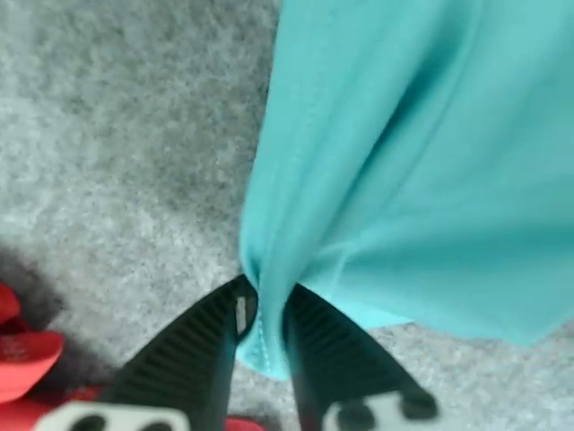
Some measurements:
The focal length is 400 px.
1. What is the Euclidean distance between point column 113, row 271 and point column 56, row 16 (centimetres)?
~7.7 cm.
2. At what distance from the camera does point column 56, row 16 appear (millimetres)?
~106 mm.
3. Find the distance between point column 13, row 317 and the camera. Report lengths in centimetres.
~13.7 cm.
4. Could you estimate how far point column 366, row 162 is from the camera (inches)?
~4.8 in.
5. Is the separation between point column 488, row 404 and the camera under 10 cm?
No.
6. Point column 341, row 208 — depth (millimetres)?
~128 mm.
